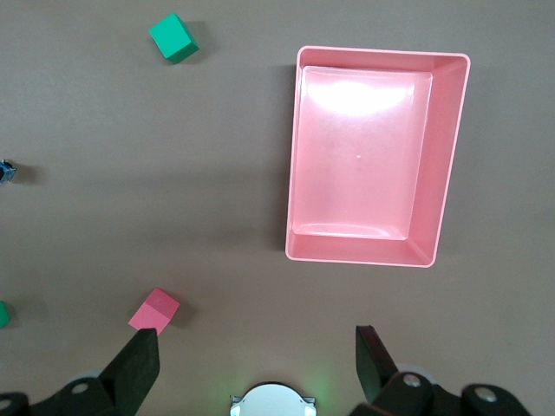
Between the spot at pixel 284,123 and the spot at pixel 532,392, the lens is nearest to the spot at pixel 284,123.
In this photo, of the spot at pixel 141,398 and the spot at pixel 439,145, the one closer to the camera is the spot at pixel 141,398.
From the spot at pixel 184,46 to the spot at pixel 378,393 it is 543mm.
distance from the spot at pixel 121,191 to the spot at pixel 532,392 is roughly 940mm
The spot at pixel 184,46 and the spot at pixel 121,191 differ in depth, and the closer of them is the spot at pixel 184,46.
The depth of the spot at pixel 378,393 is 105mm.
